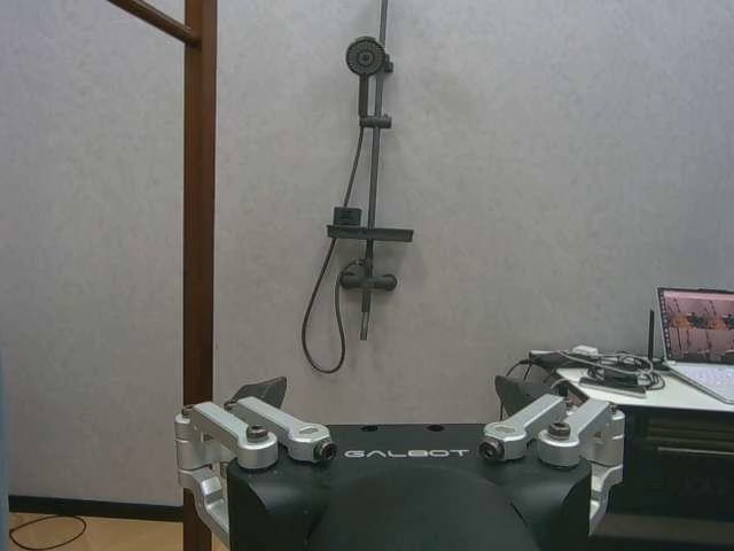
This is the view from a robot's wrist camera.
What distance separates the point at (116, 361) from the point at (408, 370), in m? 1.04 m.
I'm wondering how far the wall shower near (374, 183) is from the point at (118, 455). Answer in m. 1.34 m.
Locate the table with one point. (660, 397)
